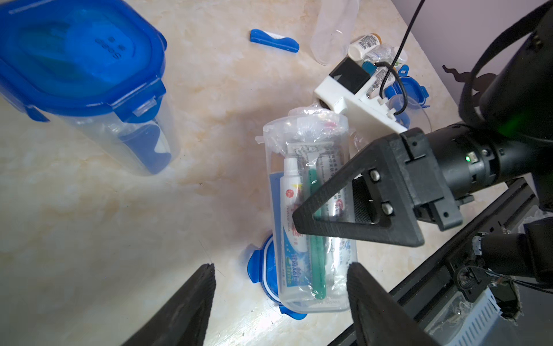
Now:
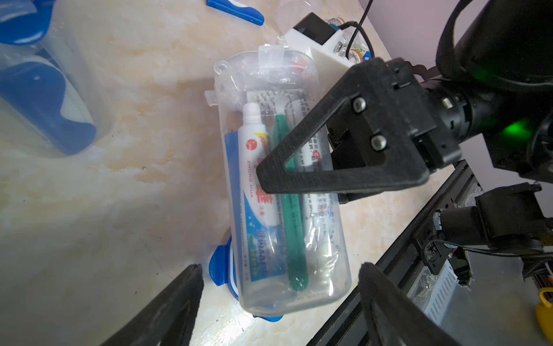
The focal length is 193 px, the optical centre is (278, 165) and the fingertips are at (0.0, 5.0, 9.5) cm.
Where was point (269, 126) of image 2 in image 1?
[303, 177]
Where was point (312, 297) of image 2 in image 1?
[331, 303]
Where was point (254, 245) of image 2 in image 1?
[289, 264]
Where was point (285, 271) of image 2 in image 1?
[310, 284]
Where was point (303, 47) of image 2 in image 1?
[336, 96]
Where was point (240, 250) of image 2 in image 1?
[280, 265]
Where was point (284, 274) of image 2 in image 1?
[309, 286]
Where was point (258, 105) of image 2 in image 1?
[296, 160]
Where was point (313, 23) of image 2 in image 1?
[348, 70]
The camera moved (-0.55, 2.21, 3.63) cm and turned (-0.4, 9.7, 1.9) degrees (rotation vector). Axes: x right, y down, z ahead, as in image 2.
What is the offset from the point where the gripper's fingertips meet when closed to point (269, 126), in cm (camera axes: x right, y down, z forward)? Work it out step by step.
Same point in image 1: (303, 177)
Lens distortion: small, but non-square pixels can throw off triangulation
Estimated depth ≈ 11.2 cm
Right of the camera ≈ -0.6 cm
Down from the camera ≈ -2.1 cm
From the fingertips = (right, down, depth) - fingertips = (-0.6, -2.1, 11.2) - (0.0, 5.0, 9.5) = (-0.6, -7.1, 1.7) cm
Between the fingers? no
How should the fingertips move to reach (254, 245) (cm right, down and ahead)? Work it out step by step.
Same point in image 1: (289, 264)
Lens distortion: small, but non-square pixels can throw off triangulation
Estimated depth ≈ 10.1 cm
Right of the camera ≈ -1.3 cm
Down from the camera ≈ 3.9 cm
From the fingertips = (right, down, depth) - fingertips = (-1.3, 3.9, 10.1) - (0.0, 5.0, 9.5) = (-1.3, -1.1, 0.6) cm
Between the fingers? maybe
